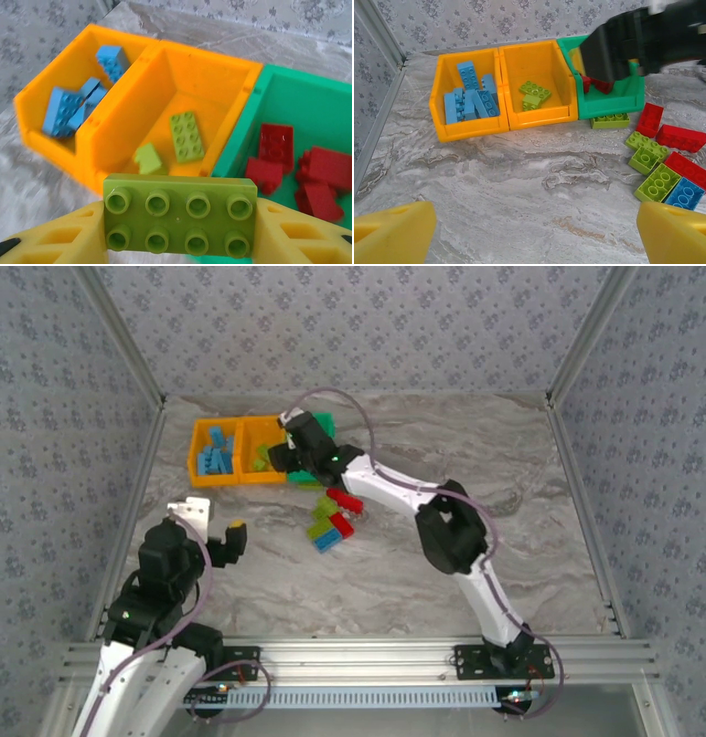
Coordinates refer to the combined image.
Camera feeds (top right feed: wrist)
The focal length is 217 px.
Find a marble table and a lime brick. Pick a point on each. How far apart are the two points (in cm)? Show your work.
Marble table: at (519, 181), depth ≈ 34.1 cm
Lime brick: at (610, 120), depth ≈ 38.4 cm
Difference across the image ≈ 18.8 cm
Depth difference = 38.4 − 34.1 = 4.3 cm
Straight-line distance = √(difference across the image² + depth difference²) = √(18.8² + 4.3²) = 19.3 cm
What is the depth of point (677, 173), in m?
0.31
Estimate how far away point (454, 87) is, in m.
0.46
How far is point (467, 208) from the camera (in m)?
0.32
